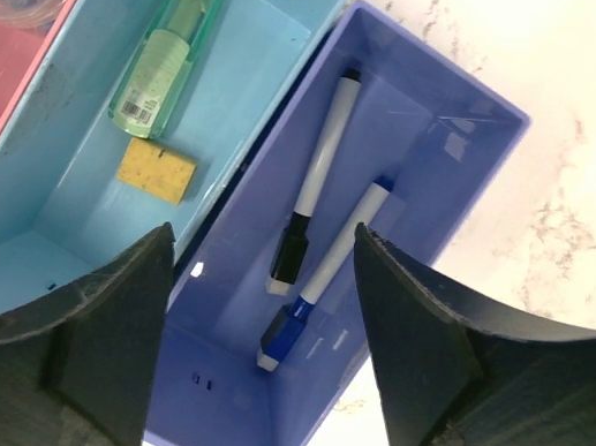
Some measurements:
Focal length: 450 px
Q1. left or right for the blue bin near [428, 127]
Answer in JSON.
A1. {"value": "right"}

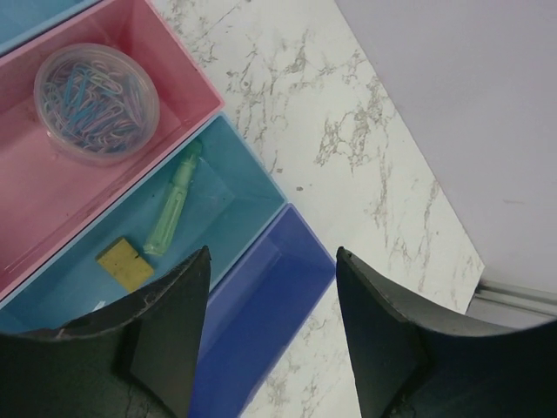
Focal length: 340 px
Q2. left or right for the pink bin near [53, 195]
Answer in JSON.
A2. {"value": "left"}

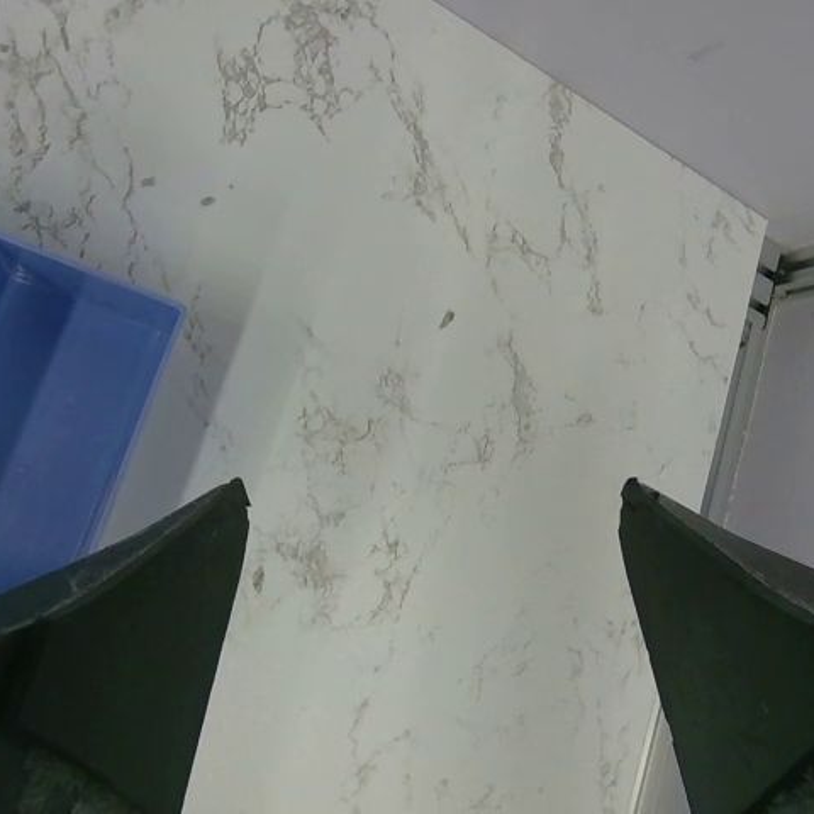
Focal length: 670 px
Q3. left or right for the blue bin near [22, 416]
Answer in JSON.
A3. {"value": "left"}

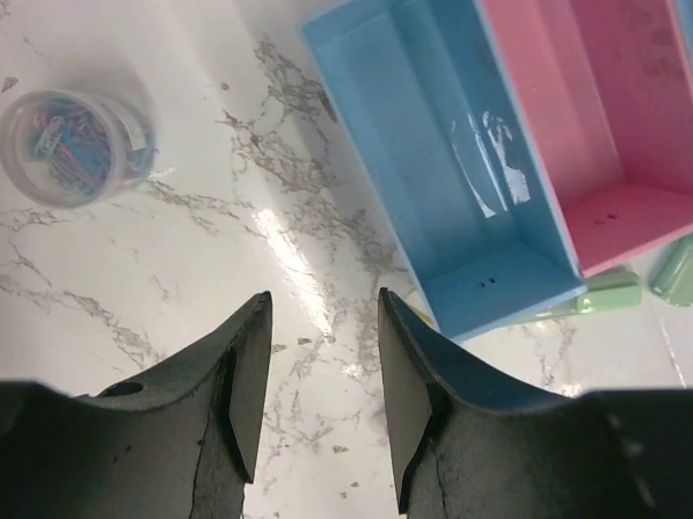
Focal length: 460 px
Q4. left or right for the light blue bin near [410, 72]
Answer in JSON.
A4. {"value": "right"}

